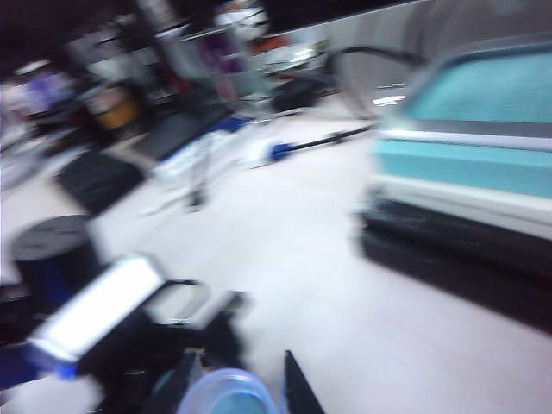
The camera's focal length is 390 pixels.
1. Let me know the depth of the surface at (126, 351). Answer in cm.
roughly 25.6 cm
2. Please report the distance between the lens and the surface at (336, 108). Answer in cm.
roughly 65.9 cm
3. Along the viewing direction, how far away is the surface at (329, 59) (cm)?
roughly 68.1 cm
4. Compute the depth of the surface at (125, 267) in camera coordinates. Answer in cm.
roughly 22.0 cm
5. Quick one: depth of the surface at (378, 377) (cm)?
roughly 27.1 cm
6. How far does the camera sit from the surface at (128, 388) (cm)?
roughly 24.9 cm
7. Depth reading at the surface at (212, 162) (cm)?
roughly 66.8 cm
